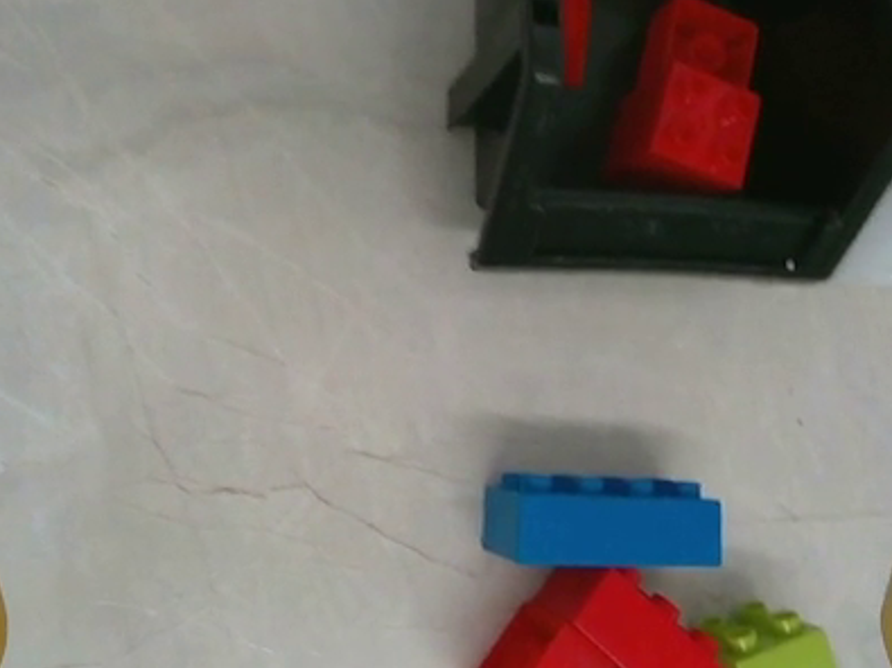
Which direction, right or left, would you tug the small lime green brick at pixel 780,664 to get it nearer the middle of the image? Left
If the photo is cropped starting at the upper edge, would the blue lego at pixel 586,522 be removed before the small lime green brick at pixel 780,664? Yes
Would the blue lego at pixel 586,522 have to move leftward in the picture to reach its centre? Yes
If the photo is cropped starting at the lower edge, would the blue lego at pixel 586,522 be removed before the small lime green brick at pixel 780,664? No
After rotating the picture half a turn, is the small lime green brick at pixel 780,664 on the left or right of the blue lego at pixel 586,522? Left
